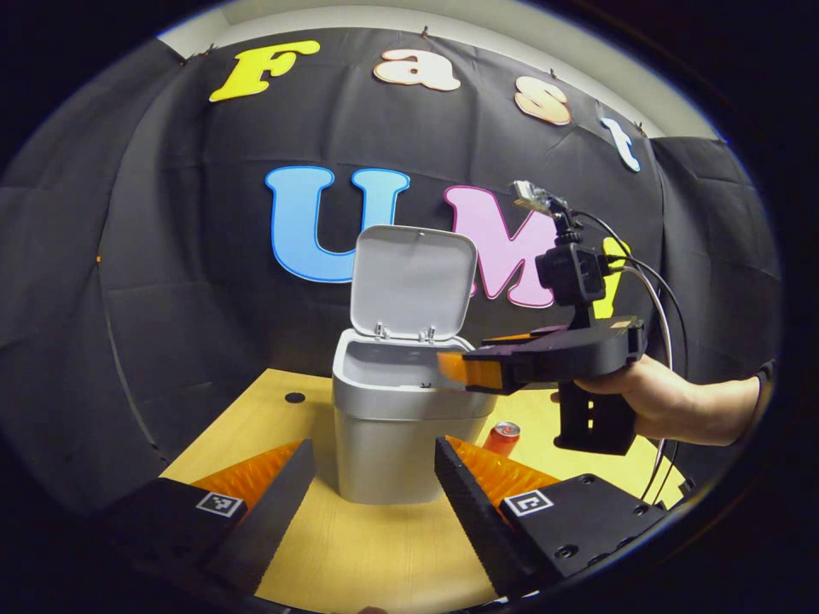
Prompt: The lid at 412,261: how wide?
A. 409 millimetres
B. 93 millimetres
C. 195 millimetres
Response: C

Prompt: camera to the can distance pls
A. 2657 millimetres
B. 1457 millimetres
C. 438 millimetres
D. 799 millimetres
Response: C

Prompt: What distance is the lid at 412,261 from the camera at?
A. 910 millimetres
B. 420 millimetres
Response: B

